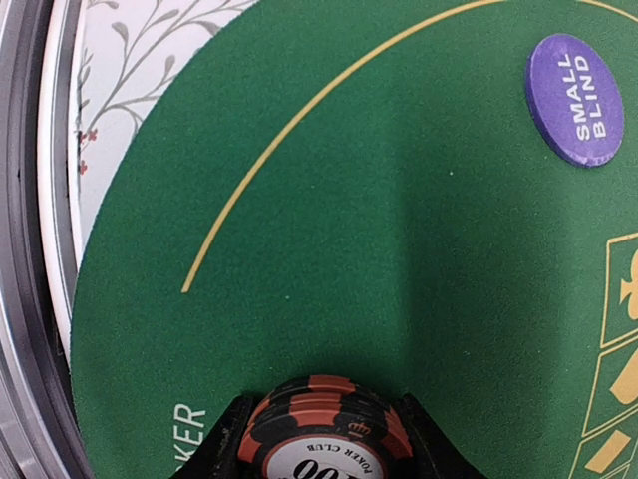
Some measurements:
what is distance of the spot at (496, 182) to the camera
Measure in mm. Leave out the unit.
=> 89
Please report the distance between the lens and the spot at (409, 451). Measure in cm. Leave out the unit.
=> 6.0
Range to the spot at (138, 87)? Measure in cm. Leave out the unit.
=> 8.6
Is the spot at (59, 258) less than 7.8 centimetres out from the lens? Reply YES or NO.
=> NO.
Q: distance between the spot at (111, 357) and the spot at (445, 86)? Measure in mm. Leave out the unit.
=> 132
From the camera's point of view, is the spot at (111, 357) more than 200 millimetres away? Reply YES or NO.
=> NO.
